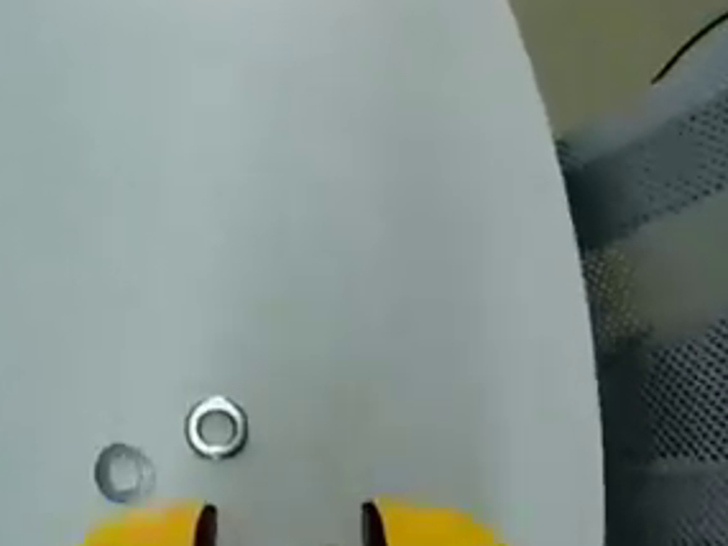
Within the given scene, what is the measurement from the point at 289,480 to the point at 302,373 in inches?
1.34

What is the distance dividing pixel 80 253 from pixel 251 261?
0.060 metres

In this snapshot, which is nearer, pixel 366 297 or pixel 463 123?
pixel 366 297

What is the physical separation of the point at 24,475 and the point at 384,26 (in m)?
0.221

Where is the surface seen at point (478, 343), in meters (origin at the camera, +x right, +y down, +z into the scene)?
(0.039, 0.023, 0.179)

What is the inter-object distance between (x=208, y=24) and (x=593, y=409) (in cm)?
21.3

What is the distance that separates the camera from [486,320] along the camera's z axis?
0.597ft

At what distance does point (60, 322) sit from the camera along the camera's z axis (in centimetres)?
15.8

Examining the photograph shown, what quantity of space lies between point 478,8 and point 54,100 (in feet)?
0.626

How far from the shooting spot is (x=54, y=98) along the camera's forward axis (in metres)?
0.181

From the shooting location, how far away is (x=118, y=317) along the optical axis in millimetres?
162

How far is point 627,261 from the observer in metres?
0.224

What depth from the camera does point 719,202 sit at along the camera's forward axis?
181 mm

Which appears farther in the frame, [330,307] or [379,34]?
[379,34]

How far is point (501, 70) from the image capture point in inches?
8.52

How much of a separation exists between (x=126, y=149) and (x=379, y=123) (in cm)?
9.5

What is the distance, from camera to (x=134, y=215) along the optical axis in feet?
0.566

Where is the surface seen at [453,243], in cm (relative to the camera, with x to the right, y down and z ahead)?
(3.2, -1.0, 18.8)

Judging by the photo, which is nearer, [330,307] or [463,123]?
[330,307]

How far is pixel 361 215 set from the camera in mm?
186

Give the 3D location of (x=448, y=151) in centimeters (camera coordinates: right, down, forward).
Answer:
(3.3, -4.5, 19.9)
